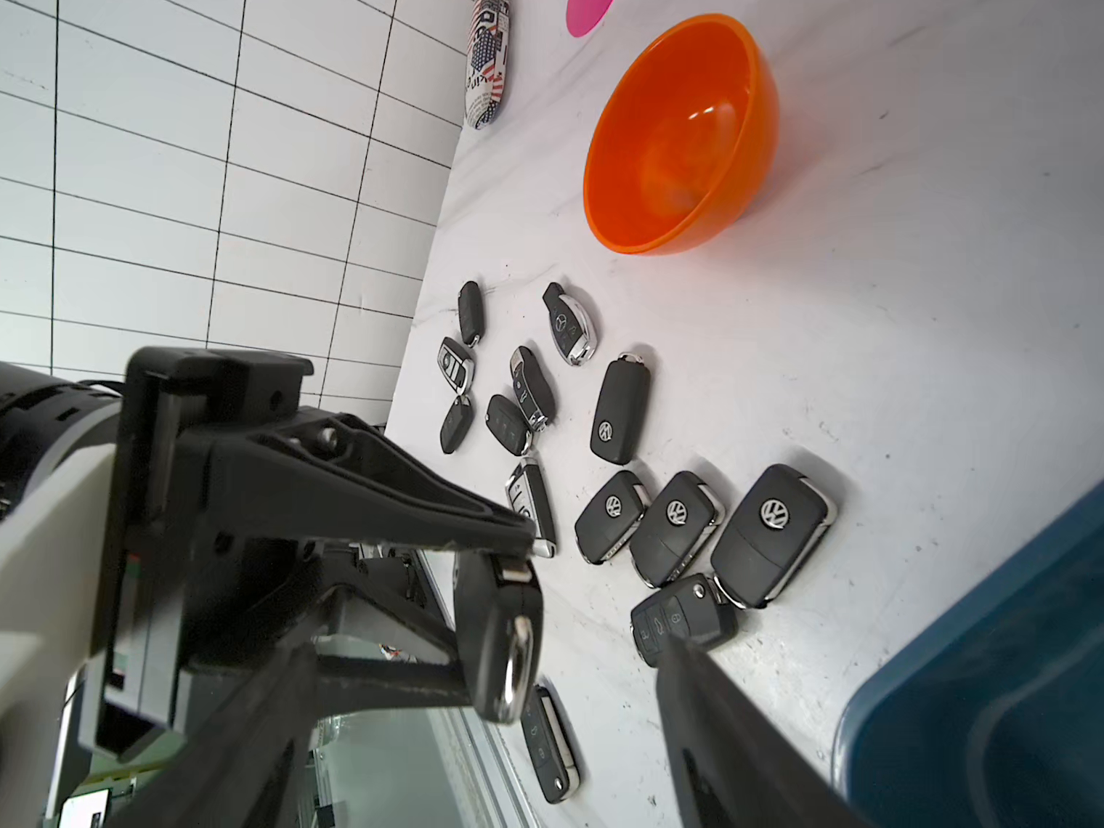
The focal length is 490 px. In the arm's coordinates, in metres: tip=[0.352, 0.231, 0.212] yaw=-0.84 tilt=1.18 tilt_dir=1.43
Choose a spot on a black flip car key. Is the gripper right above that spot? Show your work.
Black flip car key: at (499, 634)
Where the gripper would land: (484, 669)
Gap right in the picture ≈ -0.013 m (measured parallel to the ground, though from here the point appears right of the landing spot)
Gap up in the picture ≈ 0.004 m
Picture right, in the arm's axes = (cos(yaw), sin(yaw)) = (cos(-0.84), sin(-0.84)) = (0.667, -0.745)
Picture up, in the arm's axes = (-sin(yaw), cos(yaw)) = (0.745, 0.667)
Move = gap right * picture right + gap up * picture up = -0.013 * (0.667, -0.745) + 0.004 * (0.745, 0.667) = (-0.006, 0.012) m
Goal = tip + move = (0.352, 0.231) + (-0.006, 0.012) = (0.346, 0.243) m
Length of the move = sqrt((-0.006)^2 + 0.012^2) = 0.013 m
Lined up (within 0.02 m)? 0.013 < 0.02, so yes
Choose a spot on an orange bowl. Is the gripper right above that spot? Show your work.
Orange bowl: at (680, 139)
Where the gripper would land: (484, 669)
Gap right in the picture ≈ -0.046 m (measured parallel to the ground, though from here the point appears right of the landing spot)
Gap up in the picture ≈ 0.248 m
Picture right, in the arm's axes = (cos(yaw), sin(yaw)) = (cos(-0.84), sin(-0.84)) = (0.667, -0.745)
Picture up, in the arm's axes = (-sin(yaw), cos(yaw)) = (0.745, 0.667)
Move = gap right * picture right + gap up * picture up = -0.046 * (0.667, -0.745) + 0.248 * (0.745, 0.667) = (0.154, 0.200) m
Goal = tip + move = (0.352, 0.231) + (0.154, 0.200) = (0.506, 0.431) m
Length of the move = sqrt(0.154^2 + 0.200^2) = 0.252 m
Lined up (within 0.02 m)? 0.252 >= 0.02, so no
